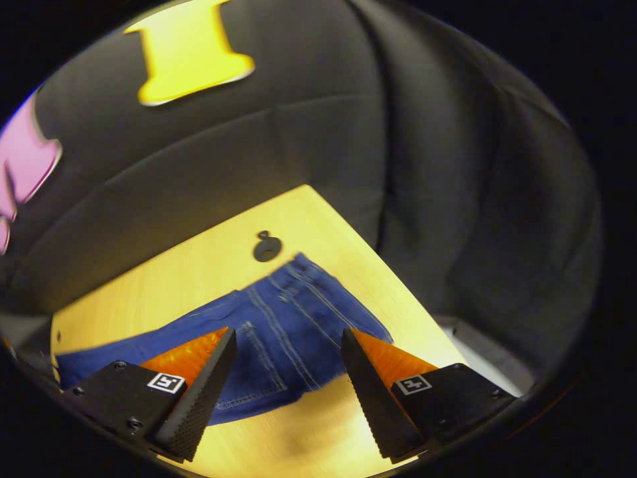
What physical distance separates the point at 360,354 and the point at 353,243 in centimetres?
14.4

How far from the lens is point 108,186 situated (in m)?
0.187

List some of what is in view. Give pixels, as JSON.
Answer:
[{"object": "jeans", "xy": [284, 332]}]

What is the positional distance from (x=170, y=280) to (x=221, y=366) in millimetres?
194

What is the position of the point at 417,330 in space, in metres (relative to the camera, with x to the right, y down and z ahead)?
(0.088, 0.086, 0.152)

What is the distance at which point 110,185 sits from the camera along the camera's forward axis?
7.40 inches

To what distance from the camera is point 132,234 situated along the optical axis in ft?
0.834

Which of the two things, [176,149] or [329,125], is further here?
[329,125]

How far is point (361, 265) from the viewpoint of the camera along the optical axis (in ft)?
0.677

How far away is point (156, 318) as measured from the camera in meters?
0.183

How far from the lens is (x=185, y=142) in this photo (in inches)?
9.02

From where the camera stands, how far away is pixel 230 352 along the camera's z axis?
10.9 cm

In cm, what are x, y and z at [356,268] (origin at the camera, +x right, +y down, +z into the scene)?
(3.8, 3.2, 20.4)

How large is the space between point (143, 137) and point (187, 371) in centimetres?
31.2

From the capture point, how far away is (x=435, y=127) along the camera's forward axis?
31.7cm

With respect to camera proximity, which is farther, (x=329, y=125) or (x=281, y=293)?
(x=329, y=125)

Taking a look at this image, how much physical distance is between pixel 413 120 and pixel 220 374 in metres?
0.500
